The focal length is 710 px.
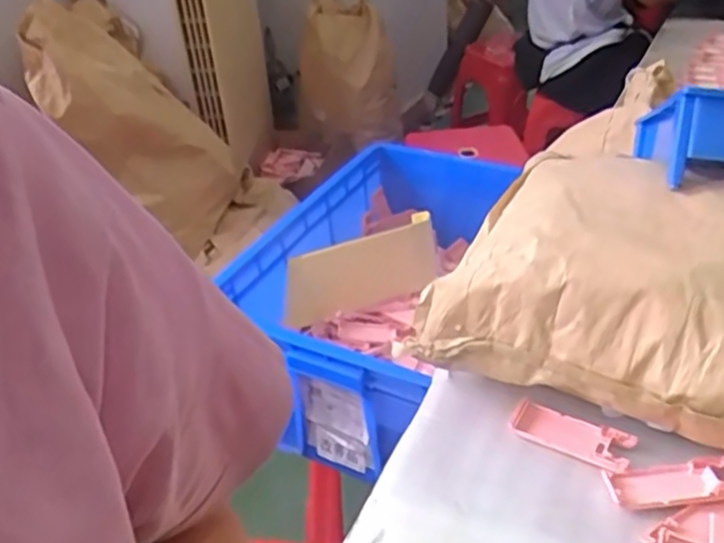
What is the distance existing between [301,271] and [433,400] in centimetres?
52.8

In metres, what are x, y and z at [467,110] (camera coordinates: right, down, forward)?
(0.373, -0.568, 2.513)

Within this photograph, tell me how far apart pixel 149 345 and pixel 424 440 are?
0.427 meters

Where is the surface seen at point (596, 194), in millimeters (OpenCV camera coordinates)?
(220, -72, 668)

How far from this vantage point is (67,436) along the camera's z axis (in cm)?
21.3

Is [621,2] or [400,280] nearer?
[400,280]

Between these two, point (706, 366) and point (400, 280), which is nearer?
point (706, 366)

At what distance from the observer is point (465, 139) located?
1967 millimetres

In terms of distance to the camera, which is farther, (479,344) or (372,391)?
(372,391)

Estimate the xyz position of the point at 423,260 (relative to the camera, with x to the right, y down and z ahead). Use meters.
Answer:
(0.097, -0.018, 1.115)

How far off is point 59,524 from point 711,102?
1.906 feet

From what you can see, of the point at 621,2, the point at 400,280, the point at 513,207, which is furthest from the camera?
the point at 621,2

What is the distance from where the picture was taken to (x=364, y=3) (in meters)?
2.181

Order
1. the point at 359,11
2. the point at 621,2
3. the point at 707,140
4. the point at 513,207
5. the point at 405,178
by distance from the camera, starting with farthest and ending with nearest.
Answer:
the point at 359,11 > the point at 621,2 > the point at 405,178 > the point at 513,207 > the point at 707,140

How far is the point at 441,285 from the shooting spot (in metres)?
0.653

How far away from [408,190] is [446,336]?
0.660 meters

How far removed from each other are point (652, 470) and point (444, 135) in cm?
161.0

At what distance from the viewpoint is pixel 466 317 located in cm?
64.0

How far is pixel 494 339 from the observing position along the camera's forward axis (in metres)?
0.632

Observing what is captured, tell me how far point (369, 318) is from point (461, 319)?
1.543ft

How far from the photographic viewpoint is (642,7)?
5.591ft

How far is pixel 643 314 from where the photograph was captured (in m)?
0.571

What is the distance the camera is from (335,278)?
116.2 centimetres
